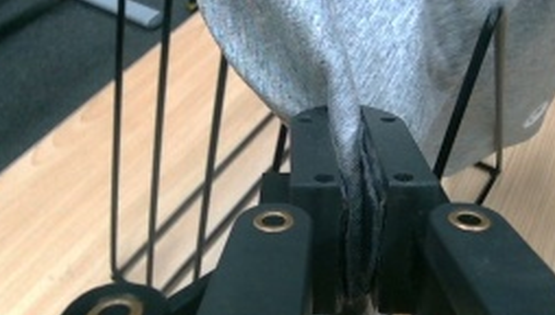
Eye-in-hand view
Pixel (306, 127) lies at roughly 0.10 m from the camera.
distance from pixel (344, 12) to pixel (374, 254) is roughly 0.08 m
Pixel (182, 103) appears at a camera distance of 0.38 m.
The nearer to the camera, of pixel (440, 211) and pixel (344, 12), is pixel (440, 211).
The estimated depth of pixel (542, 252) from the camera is 0.26 m.
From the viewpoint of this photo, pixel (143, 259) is 0.29 m away.
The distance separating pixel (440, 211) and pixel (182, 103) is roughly 0.32 m.
